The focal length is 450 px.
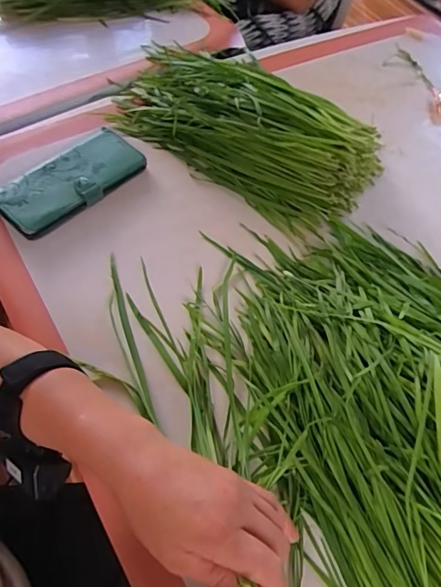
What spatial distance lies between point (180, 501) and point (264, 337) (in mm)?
190

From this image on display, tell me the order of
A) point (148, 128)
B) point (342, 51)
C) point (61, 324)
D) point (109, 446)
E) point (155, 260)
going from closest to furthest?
point (109, 446) → point (61, 324) → point (155, 260) → point (148, 128) → point (342, 51)

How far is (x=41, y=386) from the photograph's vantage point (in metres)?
0.337

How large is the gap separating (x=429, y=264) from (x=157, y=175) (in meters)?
0.324

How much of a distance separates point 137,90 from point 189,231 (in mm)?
236

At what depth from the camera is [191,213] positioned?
20.29 inches

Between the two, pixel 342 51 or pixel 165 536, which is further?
pixel 342 51

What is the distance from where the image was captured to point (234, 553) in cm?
25.6

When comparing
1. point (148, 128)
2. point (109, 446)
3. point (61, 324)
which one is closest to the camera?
point (109, 446)

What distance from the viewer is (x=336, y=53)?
704 millimetres

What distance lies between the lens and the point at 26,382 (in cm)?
33.8

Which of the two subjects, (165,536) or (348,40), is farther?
(348,40)

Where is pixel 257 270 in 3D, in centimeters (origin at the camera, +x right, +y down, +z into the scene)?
(3.9, -2.3, 47.5)

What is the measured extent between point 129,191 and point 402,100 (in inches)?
16.25

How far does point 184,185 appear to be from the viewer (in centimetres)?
53.7

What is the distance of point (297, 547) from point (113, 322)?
0.250 metres

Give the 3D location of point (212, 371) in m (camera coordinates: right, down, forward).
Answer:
(-0.007, 0.072, 0.411)

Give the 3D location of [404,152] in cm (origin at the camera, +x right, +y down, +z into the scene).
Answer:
(24.0, -18.2, 59.4)

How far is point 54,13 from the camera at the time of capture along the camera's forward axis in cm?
69.8

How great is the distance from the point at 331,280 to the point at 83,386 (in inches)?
9.86

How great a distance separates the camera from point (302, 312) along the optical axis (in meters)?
0.414

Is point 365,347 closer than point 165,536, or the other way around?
point 165,536

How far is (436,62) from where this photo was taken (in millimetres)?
719
